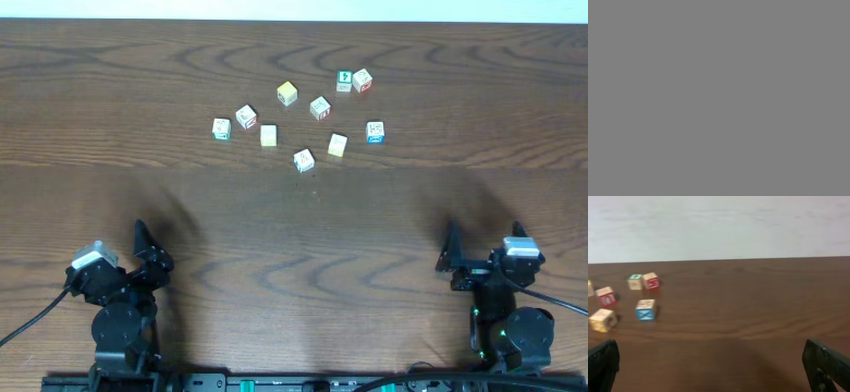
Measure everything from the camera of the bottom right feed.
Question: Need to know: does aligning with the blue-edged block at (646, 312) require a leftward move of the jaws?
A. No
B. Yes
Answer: B. Yes

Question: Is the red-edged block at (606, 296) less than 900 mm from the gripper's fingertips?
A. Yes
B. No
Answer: A. Yes

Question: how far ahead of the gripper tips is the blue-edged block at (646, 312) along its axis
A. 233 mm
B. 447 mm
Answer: A. 233 mm

